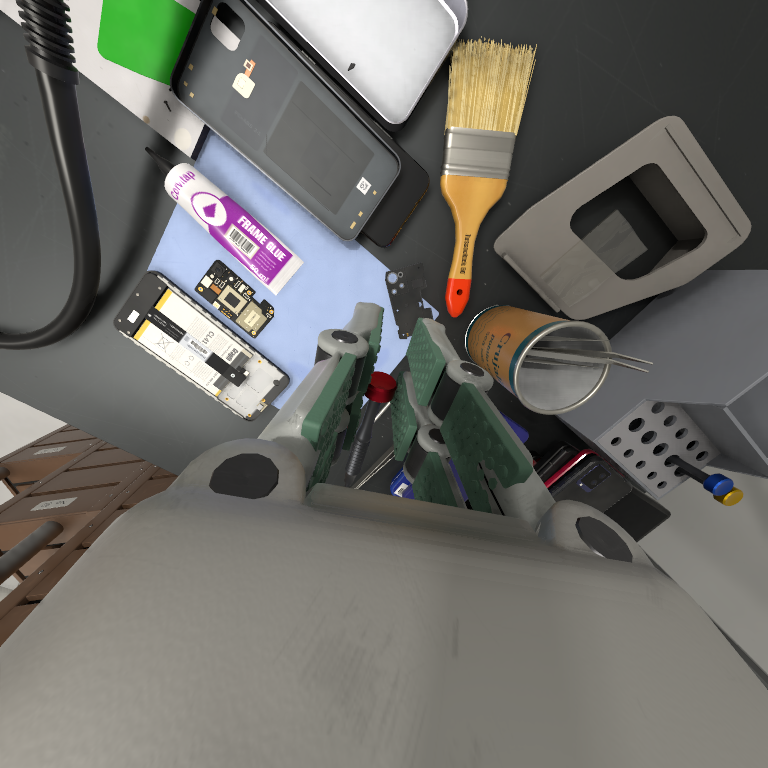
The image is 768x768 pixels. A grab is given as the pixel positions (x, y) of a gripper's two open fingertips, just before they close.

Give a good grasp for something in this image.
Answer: [[602, 211], [639, 111]]

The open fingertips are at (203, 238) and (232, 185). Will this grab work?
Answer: Yes

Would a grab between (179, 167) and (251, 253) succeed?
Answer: No

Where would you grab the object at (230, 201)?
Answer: [[216, 256], [257, 201]]

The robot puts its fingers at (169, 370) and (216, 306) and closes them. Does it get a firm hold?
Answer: Yes

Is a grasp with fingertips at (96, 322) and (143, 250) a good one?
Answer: No

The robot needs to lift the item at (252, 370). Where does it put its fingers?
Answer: [[185, 382], [234, 321]]

